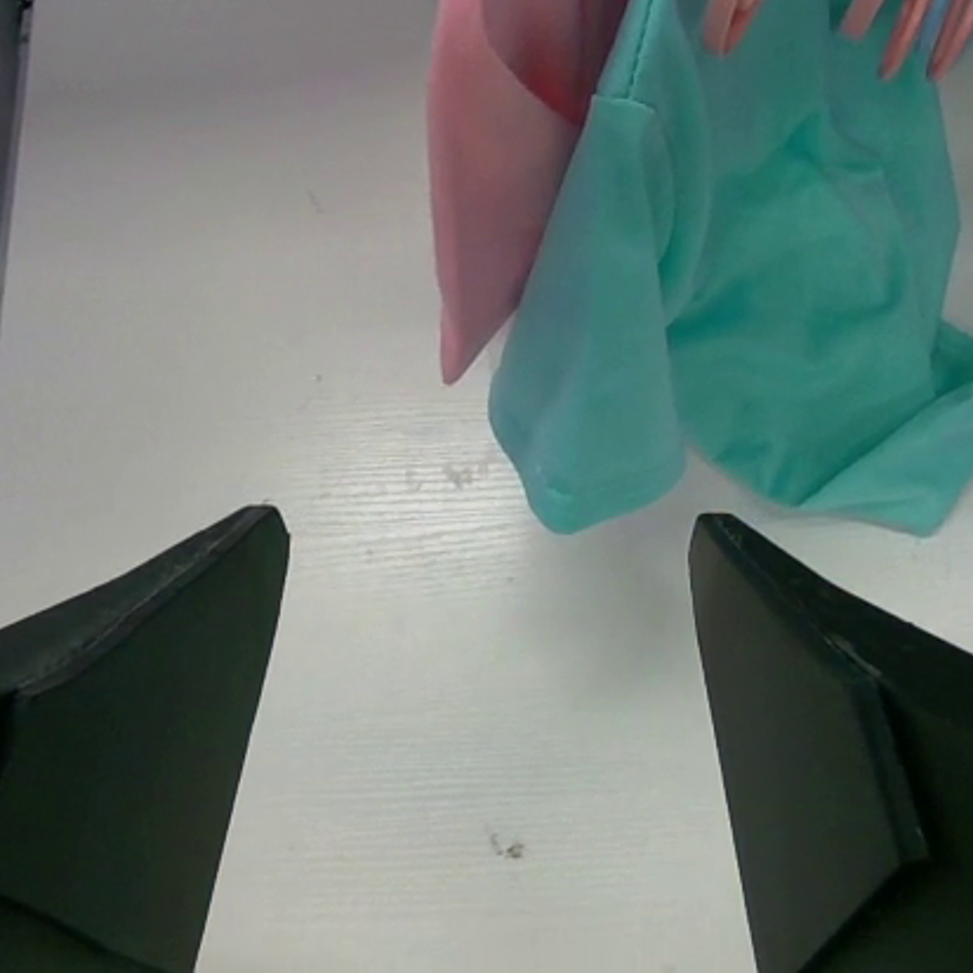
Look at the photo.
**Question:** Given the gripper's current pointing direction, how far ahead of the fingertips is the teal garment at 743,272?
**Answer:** about 0.297 m

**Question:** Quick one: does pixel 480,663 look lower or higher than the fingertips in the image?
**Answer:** lower

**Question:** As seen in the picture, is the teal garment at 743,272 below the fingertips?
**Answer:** no

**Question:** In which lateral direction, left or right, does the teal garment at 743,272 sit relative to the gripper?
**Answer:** right

